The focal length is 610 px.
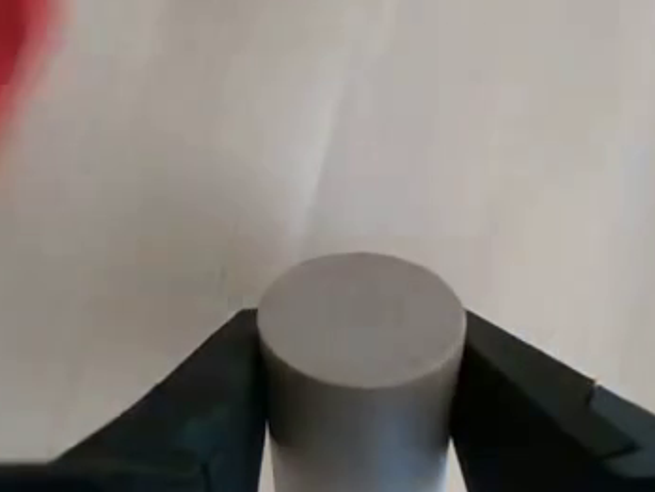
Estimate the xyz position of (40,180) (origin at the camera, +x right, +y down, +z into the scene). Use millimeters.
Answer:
(-69, -16, 142)

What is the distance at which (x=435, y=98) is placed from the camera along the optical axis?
0.528ft

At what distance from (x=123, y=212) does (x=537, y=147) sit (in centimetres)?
10.9

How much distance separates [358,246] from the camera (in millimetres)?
159

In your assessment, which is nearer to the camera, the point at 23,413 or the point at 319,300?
the point at 319,300

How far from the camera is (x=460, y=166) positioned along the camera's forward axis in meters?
0.163

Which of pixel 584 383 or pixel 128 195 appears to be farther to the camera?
pixel 128 195

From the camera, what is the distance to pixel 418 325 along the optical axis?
85mm

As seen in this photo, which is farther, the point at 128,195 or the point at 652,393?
the point at 652,393

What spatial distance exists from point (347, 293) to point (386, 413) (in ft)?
0.062

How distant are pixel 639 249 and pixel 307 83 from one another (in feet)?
0.336

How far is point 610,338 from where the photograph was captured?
175 millimetres

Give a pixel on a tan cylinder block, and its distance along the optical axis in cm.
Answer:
[360, 394], 7.8 cm

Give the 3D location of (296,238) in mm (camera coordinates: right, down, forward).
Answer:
(-8, -2, 155)

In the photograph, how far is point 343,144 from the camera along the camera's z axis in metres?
0.157

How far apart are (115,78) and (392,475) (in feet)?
0.363

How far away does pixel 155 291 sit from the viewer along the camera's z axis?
0.149 meters

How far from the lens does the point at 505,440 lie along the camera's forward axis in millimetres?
80
